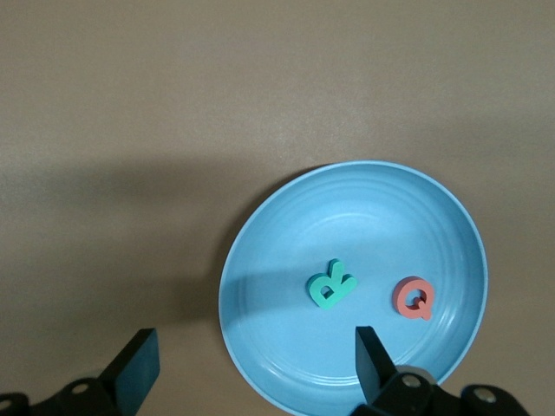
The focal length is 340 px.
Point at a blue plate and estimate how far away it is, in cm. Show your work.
Position in the image: (373, 225)
Opposite edges: (221, 330), (481, 241)
Apparent size = √((481 − 221)² + (330 − 241)²) = 275 px
True size ≈ 19.4 cm
Depth = focal length × true size / apparent size = 340 × 19.4 / 275 = 24.0 cm
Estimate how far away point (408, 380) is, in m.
0.104
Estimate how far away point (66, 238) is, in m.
0.231
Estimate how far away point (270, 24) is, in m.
0.227
